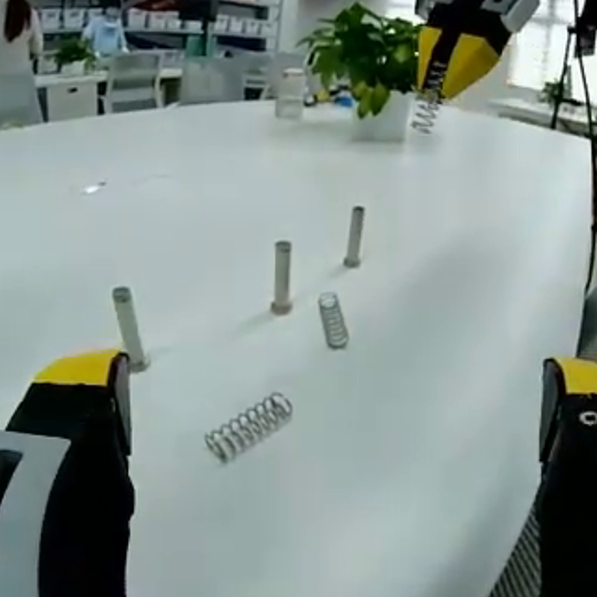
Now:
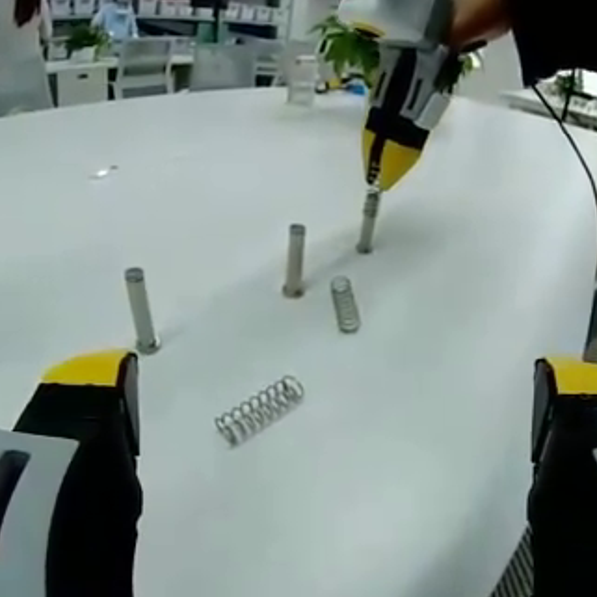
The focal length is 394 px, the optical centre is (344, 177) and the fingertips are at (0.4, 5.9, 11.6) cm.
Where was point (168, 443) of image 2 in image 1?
[159, 457]
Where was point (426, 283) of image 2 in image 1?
[415, 297]
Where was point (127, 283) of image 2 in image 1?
[115, 302]
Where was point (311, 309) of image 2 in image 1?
[299, 326]
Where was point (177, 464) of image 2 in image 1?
[168, 478]
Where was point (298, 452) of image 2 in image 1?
[288, 468]
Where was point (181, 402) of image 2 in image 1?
[170, 419]
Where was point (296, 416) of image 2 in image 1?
[285, 433]
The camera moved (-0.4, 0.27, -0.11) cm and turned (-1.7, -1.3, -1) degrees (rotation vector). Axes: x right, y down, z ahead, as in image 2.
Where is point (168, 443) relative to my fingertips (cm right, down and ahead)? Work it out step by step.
In image 1: (159, 457)
Lens distortion: too large to triangulate
Estimated depth ≈ 15.3 cm
Right of the camera ≈ -9.0 cm
Down from the camera ≈ 13.6 cm
Offset = (right, down, depth) - fingertips = (-9.0, 13.6, 15.3) - (0.4, 5.9, 11.6) = (-9.4, 7.7, 3.7) cm
Would the fingertips close on that exact spot? no
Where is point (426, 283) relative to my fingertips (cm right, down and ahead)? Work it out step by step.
In image 1: (415, 297)
Lens distortion: small
With the camera's turn undone = (415, 297) rotated by (1.7, 1.3, 1) degrees = (422, 286)
Disparity in x = 422 - 426 = -4 px, too small to triangulate
Estimated depth ≈ 33.3 cm
Right of the camera ≈ 7.3 cm
Down from the camera ≈ 9.3 cm
Offset = (right, down, depth) - fingertips = (7.3, 9.3, 33.3) - (0.4, 5.9, 11.6) = (6.9, 3.4, 21.7) cm
Would the fingertips close on that exact spot? no
